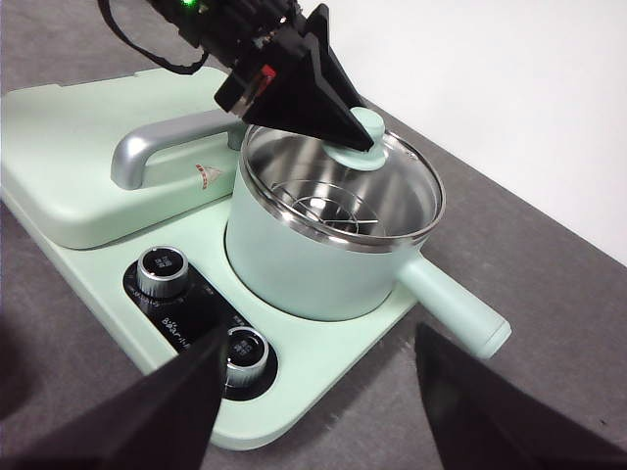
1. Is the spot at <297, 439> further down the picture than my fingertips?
Yes.
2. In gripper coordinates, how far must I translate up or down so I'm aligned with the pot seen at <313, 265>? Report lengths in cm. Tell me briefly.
You'd move 5.5 cm down.
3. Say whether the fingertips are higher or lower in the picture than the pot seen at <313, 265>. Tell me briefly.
In the picture, the fingertips appear lower than the pot seen at <313, 265>.
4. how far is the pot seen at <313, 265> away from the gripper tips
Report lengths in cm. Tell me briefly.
Around 17.1 cm, I'd say.
